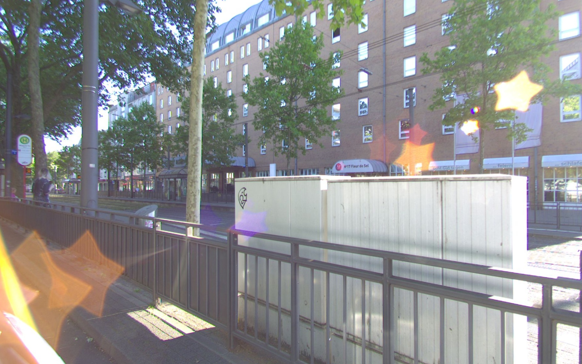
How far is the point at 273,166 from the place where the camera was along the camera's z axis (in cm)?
4130

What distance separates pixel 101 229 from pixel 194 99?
254cm

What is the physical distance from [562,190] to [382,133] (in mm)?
14182

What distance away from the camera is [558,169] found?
22355 mm

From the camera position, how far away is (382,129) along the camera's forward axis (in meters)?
31.1

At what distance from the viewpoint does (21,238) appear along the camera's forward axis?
29.0 feet

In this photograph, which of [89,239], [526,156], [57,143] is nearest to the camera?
[89,239]

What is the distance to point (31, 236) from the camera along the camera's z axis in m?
8.92

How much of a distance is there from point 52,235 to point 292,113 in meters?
17.3

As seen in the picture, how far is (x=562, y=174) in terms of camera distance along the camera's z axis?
72.9 feet

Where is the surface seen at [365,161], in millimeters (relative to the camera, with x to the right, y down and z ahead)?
(6711, -1840, 29144)

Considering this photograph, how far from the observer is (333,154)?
35.0 meters

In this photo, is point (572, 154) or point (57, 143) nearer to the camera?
point (572, 154)

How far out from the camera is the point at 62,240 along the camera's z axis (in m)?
6.47

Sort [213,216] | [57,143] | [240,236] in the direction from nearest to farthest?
[240,236] < [213,216] < [57,143]

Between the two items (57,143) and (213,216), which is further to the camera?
(57,143)

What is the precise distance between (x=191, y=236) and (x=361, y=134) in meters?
26.0

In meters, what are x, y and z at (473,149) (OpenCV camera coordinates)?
(12.19, -2.12, 21.58)

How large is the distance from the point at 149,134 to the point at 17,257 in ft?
115

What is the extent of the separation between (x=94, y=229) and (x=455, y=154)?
2253cm

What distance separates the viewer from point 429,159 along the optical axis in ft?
91.8

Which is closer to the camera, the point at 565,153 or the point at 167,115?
the point at 565,153

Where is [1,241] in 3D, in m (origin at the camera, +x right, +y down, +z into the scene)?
(-7.50, 1.49, 8.42)
